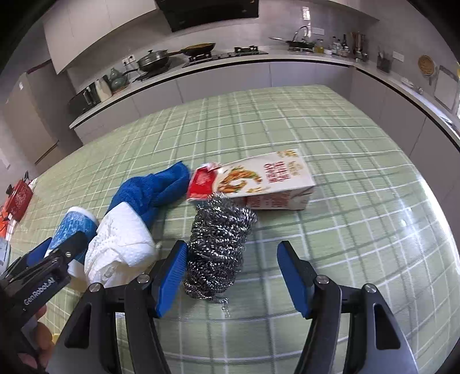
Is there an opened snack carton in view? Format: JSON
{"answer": true}
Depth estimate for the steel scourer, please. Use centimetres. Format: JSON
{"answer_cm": 10.7}
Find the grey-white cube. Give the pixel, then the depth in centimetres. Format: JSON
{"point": null, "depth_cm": null}
